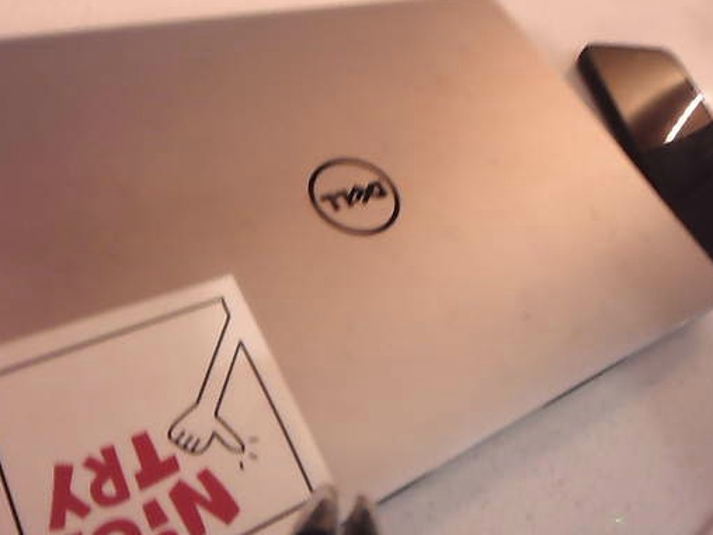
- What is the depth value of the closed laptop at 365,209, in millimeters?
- 269 mm
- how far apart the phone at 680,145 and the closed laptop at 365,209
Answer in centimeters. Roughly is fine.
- 23 cm
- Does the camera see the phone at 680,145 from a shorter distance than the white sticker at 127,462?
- No
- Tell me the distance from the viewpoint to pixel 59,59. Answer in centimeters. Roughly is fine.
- 27 cm
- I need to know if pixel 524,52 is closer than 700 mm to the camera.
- Yes
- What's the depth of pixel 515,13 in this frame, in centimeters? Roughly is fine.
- 42 cm
